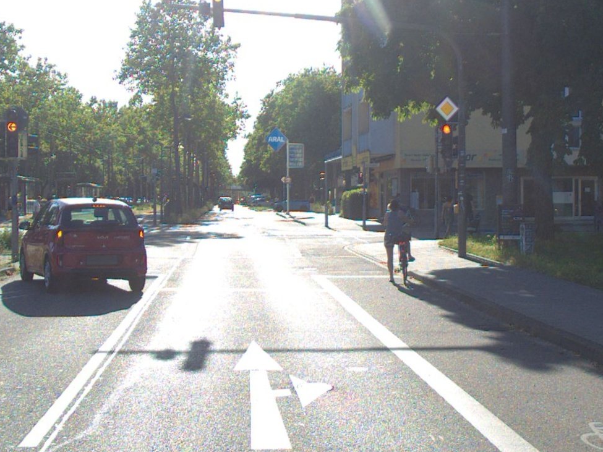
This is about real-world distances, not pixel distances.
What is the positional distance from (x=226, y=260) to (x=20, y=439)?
17.9m

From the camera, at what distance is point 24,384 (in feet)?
27.6

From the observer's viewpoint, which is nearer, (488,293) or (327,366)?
(327,366)

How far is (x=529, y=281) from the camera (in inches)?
673

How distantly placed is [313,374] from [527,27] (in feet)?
68.4

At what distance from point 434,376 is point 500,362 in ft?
3.74

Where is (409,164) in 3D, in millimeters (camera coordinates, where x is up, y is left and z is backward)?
(3216, -6001, -55129)

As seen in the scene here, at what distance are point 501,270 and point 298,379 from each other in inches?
443

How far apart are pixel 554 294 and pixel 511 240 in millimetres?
10235

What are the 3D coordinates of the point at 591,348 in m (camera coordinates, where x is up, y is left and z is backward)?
(-1.22, -3.03, -10.41)

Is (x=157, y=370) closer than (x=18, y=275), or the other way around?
(x=157, y=370)

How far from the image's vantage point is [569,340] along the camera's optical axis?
11.0 metres

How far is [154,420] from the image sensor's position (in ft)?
23.4

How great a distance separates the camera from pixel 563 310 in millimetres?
13133

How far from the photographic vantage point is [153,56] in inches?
2494

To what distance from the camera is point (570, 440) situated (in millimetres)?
6625

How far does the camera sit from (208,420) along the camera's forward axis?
7129 millimetres

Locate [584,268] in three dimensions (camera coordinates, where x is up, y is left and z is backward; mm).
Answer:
(-737, -5156, -18128)

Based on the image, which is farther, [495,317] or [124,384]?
[495,317]

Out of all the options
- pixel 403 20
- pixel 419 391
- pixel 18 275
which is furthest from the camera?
pixel 403 20

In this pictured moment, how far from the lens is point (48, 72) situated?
7618 centimetres

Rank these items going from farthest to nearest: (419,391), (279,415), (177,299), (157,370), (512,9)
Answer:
(512,9) → (177,299) → (157,370) → (419,391) → (279,415)

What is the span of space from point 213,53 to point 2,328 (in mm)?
53525
